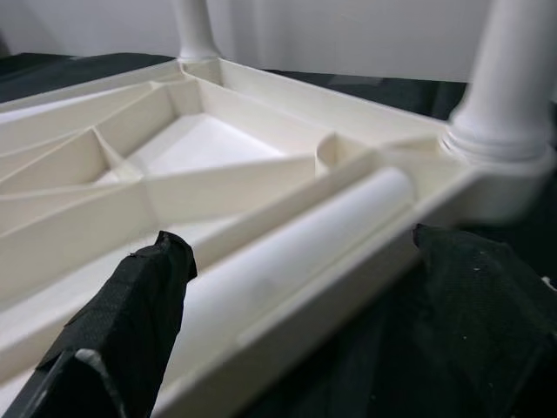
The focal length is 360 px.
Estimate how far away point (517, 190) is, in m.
0.186
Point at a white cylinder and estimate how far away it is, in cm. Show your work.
Location: (197, 47)
Edge pixels: (178, 31), (211, 28)
Span in the image = sqrt((211 - 178)^2 + (31 - 28)^2) = 33 px
Actual span ≈ 3.5 cm
Depth = focal length * actual span / span in the image = 360 * 3.5 / 33 = 38.2 cm
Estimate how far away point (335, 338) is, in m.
0.156
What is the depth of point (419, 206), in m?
0.165
